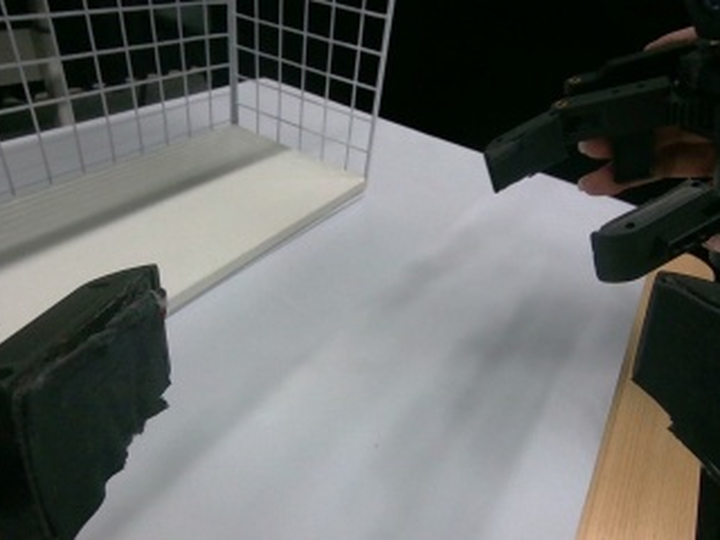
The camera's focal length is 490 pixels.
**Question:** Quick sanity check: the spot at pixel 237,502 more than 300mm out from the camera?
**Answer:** No.

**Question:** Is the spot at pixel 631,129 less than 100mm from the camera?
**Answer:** No.

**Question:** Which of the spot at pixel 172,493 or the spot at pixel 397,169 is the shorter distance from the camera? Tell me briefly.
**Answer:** Going with the spot at pixel 172,493.

